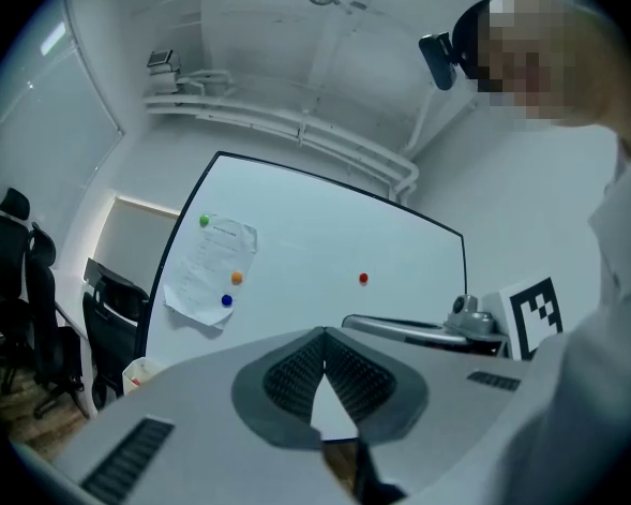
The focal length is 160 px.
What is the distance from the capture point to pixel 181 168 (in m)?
1.294

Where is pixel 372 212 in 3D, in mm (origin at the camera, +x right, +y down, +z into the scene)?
(206, -144, 558)

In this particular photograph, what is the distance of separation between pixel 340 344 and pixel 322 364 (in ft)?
0.091

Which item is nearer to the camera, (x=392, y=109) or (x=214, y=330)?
(x=214, y=330)

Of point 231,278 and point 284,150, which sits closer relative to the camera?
point 231,278

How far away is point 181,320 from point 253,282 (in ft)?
0.769

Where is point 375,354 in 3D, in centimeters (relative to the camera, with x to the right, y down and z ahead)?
(2.9, 5.1, 7.0)

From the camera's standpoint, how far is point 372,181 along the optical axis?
1.747m

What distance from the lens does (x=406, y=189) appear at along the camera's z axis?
5.622ft

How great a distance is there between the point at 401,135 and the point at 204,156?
7.902 ft

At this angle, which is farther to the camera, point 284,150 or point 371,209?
point 284,150

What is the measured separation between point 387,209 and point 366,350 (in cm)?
60.2

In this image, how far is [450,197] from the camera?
132.4cm

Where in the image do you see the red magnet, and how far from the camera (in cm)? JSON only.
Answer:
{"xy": [362, 280], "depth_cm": 48.7}

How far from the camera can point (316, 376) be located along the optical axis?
0.310 ft

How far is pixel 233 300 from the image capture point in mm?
403

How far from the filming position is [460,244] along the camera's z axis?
0.632 m

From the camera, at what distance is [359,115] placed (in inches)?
64.24
